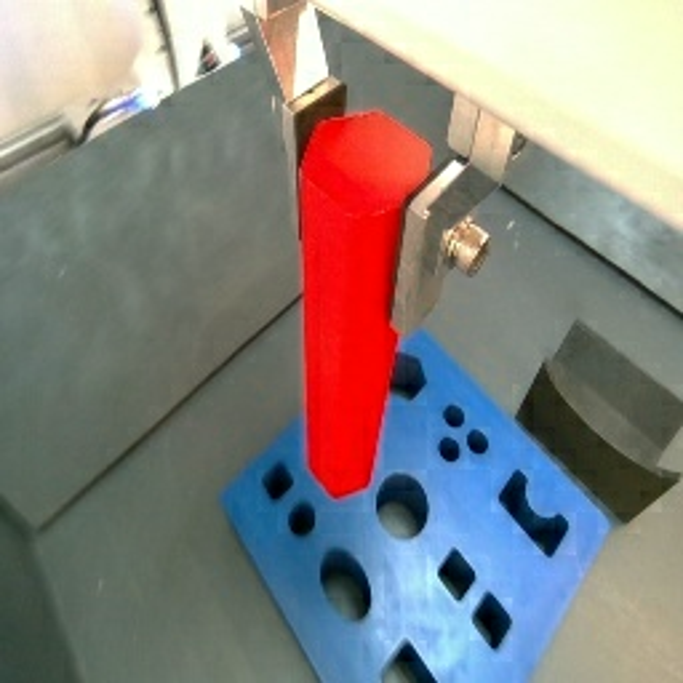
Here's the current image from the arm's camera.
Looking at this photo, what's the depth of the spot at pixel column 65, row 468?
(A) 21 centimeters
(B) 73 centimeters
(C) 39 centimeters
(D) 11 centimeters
(C) 39 centimeters

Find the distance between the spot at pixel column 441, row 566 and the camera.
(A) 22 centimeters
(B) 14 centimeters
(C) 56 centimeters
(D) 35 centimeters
(D) 35 centimeters

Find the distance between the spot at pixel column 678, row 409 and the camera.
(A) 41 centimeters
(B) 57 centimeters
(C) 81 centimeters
(A) 41 centimeters

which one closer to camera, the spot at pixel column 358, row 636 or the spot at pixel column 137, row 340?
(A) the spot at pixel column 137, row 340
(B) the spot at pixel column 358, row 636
(B) the spot at pixel column 358, row 636

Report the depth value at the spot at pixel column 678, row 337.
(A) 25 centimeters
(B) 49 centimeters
(B) 49 centimeters

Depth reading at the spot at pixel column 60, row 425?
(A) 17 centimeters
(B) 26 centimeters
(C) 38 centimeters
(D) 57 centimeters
(C) 38 centimeters

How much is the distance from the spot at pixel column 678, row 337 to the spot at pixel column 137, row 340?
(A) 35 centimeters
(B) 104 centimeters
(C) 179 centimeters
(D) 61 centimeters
(D) 61 centimeters

